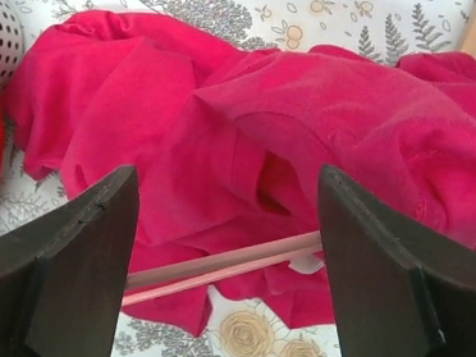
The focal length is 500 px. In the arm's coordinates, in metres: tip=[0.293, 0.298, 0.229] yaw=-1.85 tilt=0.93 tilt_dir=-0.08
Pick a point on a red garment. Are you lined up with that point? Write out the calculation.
Red garment: at (457, 174)
Spot straight below the gripper: (289, 155)
Error right in the picture ≈ 0.075 m
Error up in the picture ≈ -0.004 m
Picture right, in the arm's axes = (cos(yaw), sin(yaw)) = (cos(-1.85), sin(-1.85)) = (-0.276, -0.961)
Picture up, in the arm's axes = (-sin(yaw), cos(yaw)) = (0.961, -0.276)
Move = error right × picture right + error up × picture up = 0.075 × (-0.276, -0.961) + (-0.004) × (0.961, -0.276) = (-0.025, -0.071) m
Goal = tip + move = (0.293, 0.298) + (-0.025, -0.071) = (0.268, 0.227) m
Distance to move = √((-0.025)² + (-0.071)²) = 0.075 m
Lined up (within 0.02 m)? 0.075 ≥ 0.02, so no
